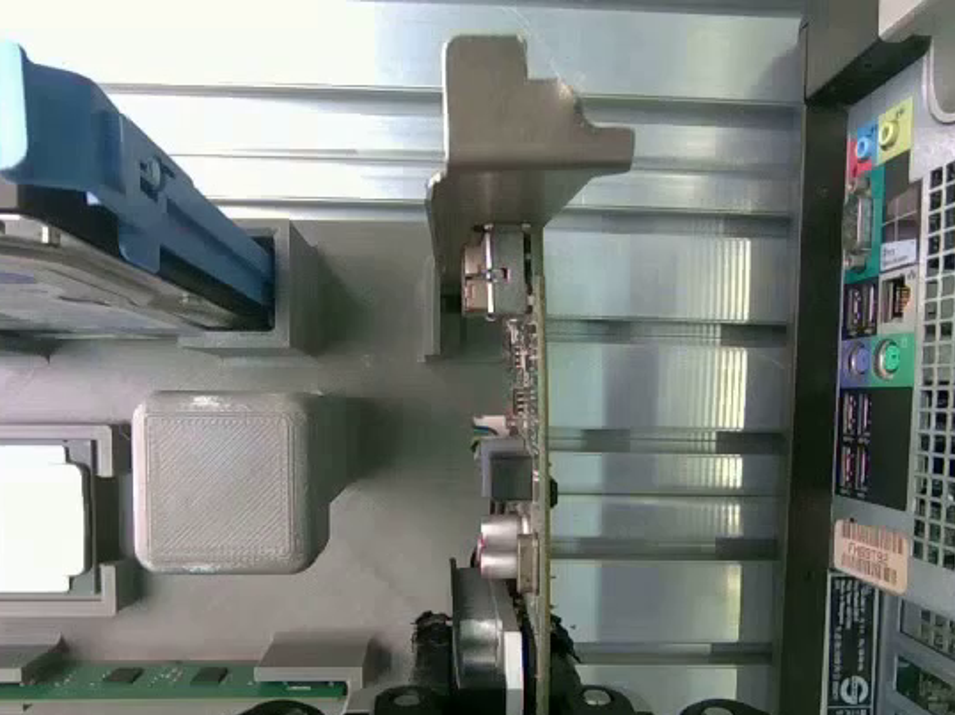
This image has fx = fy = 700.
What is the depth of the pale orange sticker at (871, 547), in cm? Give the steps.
Physical span: about 1.7 cm
Edges: (865, 581), (876, 527)
Span in pixels = sqrt((876 - 865)^2 + (581 - 527)^2) = 55 px
Depth = focal length * physical span / span in pixels = 700 * 1.7 / 55 = 21.6 cm
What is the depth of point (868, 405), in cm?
20.7
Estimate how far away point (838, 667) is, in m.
0.217
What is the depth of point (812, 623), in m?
0.220
